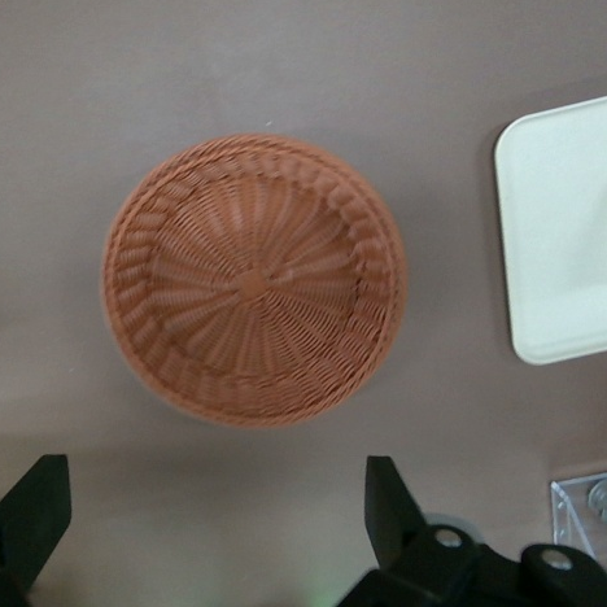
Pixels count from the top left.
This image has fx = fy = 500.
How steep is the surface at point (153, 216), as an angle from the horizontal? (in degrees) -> 56
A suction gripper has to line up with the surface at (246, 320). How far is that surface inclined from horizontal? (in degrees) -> 2
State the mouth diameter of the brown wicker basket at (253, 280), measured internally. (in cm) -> 27.2
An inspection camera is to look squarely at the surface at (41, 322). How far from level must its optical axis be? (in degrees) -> 90
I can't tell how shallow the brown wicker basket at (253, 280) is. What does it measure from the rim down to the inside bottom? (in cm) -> 4.5
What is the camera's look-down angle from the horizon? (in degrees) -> 72
